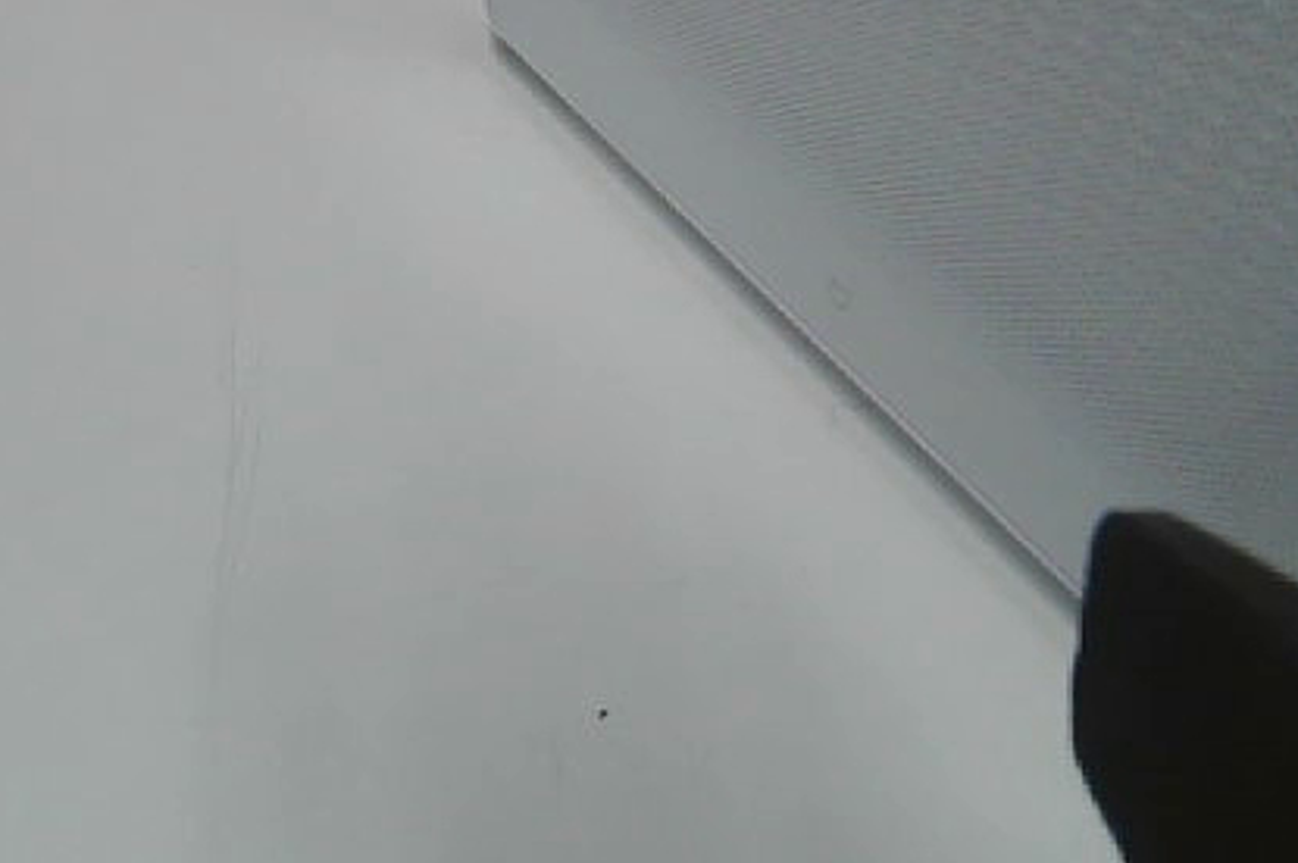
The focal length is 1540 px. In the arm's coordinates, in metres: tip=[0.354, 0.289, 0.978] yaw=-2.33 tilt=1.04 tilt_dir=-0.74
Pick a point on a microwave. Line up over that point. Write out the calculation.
Microwave: pixel (983, 60)
Going straight down, the gripper lands: below the picture
Gap right in the picture ≈ 0.113 m
Gap up in the picture ≈ 0.205 m
Picture right, in the arm's axes = (cos(yaw), sin(yaw)) = (cos(-2.33), sin(-2.33)) = (-0.688, -0.725)
Picture up, in the arm's axes = (-sin(yaw), cos(yaw)) = (0.725, -0.688)
Move = gap right * picture right + gap up * picture up = 0.113 * (-0.688, -0.725) + 0.205 * (0.725, -0.688) = (0.071, -0.223) m
Goal = tip + move = (0.354, 0.289) + (0.071, -0.223) = (0.425, 0.066) m
Distance to move = sqrt(0.071^2 + (-0.223)^2) = 0.234 m
Lined up before moving (within 0.02 m)? 0.234 >= 0.02, so no
